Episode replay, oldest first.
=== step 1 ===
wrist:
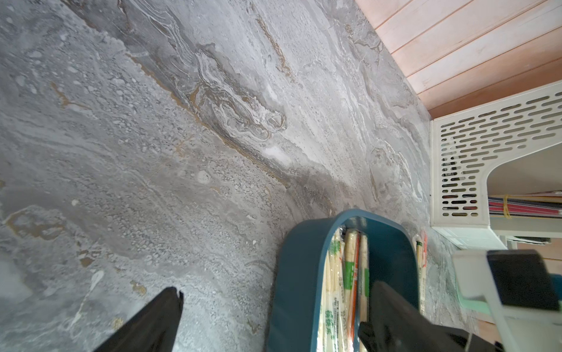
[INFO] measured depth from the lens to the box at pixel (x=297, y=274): 0.153 m
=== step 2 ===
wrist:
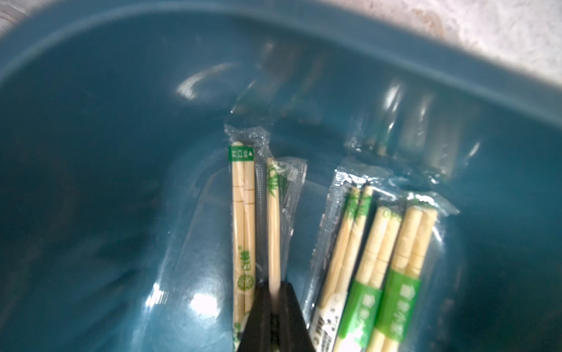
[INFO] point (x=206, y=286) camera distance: 0.094 m
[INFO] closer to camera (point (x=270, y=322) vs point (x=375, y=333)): point (x=270, y=322)
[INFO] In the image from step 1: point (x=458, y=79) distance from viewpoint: 0.471 m
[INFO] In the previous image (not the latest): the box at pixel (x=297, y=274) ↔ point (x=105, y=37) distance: 0.206 m
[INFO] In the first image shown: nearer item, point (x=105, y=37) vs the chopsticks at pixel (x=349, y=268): point (x=105, y=37)
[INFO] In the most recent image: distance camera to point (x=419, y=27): 0.092 m
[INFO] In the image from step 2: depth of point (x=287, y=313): 0.071 m
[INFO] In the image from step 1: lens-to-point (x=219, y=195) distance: 0.164 m
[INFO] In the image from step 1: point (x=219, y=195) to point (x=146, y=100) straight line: 0.083 m
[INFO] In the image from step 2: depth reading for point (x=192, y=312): 0.095 m
